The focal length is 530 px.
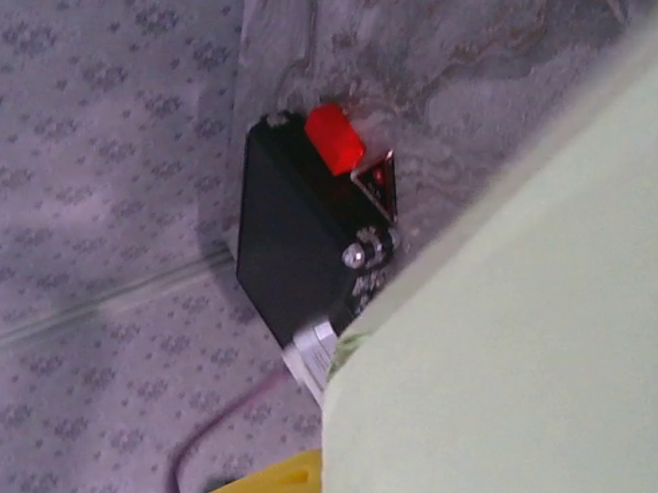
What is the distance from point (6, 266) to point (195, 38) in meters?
0.42

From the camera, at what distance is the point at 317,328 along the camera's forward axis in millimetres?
270

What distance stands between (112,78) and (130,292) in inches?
16.92

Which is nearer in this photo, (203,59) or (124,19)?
(124,19)

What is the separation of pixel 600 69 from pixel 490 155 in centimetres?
10.0

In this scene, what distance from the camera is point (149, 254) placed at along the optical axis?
906 millimetres

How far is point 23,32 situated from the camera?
0.52 m

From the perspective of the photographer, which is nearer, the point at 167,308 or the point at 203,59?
the point at 203,59

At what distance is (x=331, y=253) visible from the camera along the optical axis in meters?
0.50

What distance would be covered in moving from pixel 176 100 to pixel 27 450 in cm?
55.6

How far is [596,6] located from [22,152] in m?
0.60

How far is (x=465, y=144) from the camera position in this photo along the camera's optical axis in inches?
15.85

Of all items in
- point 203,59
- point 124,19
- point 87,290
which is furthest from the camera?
point 87,290

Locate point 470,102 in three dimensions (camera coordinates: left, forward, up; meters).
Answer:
(-0.103, 0.384, 0.104)

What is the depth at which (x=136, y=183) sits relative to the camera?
29.86 inches

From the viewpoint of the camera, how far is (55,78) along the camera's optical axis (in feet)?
1.88

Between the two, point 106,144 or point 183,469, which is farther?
point 183,469

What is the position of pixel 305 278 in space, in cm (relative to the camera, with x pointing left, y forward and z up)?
(2.5, 57.0, -3.6)

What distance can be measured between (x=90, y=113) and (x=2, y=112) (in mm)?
92

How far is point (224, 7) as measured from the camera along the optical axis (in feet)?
2.04

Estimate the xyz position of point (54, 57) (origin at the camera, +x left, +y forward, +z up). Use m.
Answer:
(0.286, 0.555, 0.197)

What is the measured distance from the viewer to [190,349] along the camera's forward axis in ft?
2.96

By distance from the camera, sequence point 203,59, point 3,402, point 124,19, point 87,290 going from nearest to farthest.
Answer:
point 124,19 → point 203,59 → point 3,402 → point 87,290
